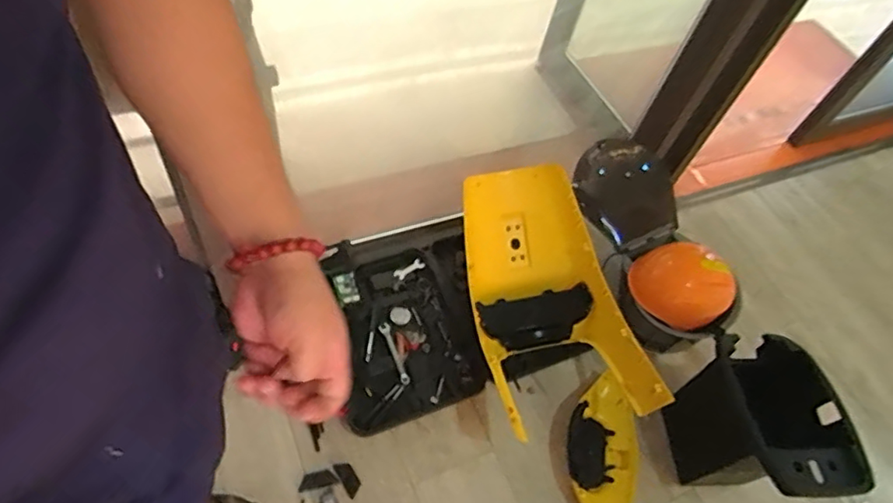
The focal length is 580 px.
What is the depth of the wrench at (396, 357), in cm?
139.8
